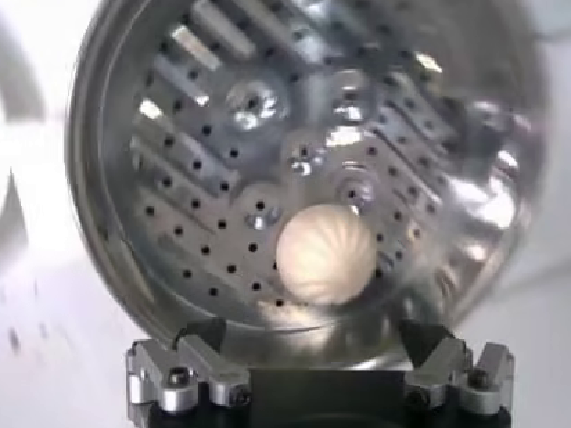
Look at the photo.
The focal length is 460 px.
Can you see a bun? yes
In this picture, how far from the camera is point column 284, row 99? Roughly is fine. 35 centimetres
